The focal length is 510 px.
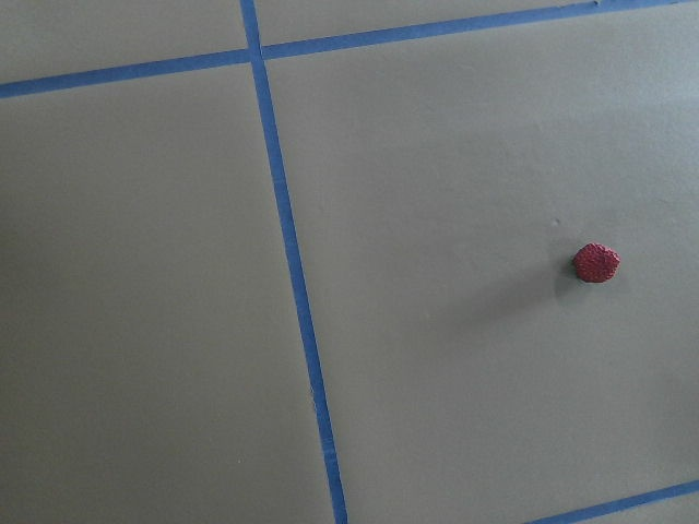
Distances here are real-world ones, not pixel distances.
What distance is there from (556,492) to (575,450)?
0.04 metres

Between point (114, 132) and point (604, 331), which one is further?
point (604, 331)

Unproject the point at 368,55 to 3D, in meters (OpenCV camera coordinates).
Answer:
(0.014, -0.155, 0.375)

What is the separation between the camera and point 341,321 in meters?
0.38

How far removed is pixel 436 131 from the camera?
1.255 feet

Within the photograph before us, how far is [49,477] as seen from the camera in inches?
14.19

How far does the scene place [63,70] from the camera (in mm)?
353

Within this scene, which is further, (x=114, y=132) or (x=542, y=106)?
(x=542, y=106)

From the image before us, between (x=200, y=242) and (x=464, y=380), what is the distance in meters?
0.22

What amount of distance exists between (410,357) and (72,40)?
332mm

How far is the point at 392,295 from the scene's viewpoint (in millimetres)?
383

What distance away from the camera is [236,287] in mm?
371

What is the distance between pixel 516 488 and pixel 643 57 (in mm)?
354

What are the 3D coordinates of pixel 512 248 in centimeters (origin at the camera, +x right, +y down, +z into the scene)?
(12.5, -1.3, 39.2)

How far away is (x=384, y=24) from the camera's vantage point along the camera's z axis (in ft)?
1.23

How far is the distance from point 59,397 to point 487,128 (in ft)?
1.21

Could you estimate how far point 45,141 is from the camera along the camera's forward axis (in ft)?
1.16

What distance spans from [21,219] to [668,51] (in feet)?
1.65

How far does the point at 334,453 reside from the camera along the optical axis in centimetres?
38.2

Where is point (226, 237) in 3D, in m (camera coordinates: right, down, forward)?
(-0.089, -0.020, 0.369)

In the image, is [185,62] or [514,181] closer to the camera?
[185,62]
